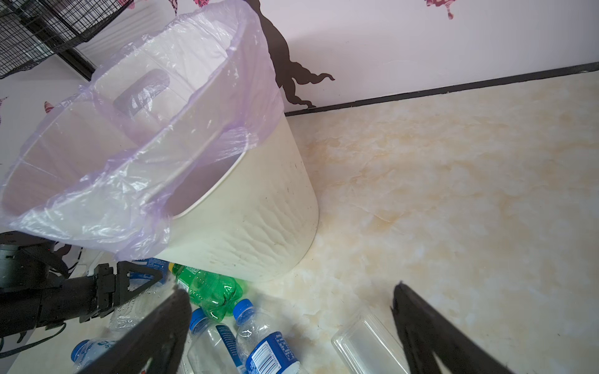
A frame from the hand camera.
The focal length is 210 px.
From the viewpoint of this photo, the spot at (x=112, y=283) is 33.8 centimeters away.
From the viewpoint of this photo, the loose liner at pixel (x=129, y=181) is 12.0 centimeters away.
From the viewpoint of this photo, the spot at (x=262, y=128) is 17.4 centimeters away.
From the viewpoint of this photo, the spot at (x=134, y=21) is 51.2 centimeters away.
